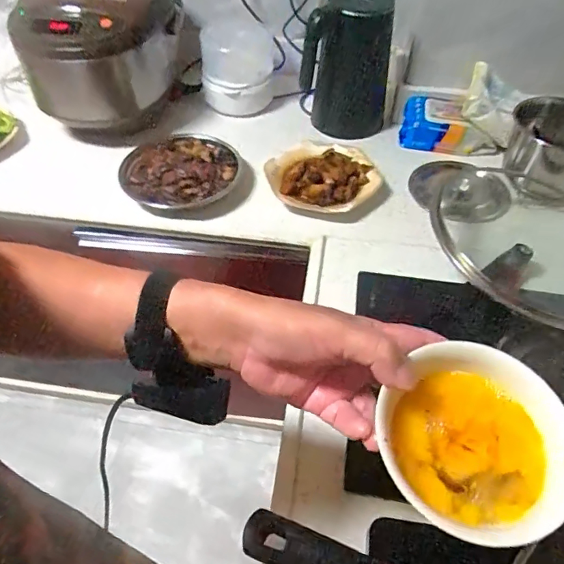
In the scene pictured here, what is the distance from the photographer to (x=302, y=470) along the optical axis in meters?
0.543

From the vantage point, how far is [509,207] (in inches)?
33.28

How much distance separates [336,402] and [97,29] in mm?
843

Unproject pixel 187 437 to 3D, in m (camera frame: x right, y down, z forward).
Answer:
(-0.273, 0.449, 1.355)

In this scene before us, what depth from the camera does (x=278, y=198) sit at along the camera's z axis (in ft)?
2.747

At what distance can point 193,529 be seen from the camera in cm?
115.8

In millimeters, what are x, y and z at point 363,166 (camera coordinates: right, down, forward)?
(150, -211, 867)

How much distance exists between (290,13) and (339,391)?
3.370 ft

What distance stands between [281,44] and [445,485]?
3.563 ft

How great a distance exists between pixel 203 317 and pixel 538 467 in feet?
0.704

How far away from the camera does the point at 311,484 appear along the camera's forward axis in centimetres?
53.7

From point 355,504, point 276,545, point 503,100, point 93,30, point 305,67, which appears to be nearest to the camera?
point 276,545

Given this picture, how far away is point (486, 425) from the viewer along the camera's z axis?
281 millimetres

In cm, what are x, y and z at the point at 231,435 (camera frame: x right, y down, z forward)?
(-14.7, 44.3, 135.4)

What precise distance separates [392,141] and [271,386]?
81.3 centimetres

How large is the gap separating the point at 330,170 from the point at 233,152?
19.2cm

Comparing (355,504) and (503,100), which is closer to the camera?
(355,504)

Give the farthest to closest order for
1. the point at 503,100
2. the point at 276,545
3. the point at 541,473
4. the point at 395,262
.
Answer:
the point at 503,100
the point at 395,262
the point at 276,545
the point at 541,473

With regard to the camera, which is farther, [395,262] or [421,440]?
[395,262]

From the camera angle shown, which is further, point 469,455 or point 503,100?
point 503,100

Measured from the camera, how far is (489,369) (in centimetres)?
28.7

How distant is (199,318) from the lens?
0.985ft

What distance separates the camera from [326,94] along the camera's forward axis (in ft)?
3.675
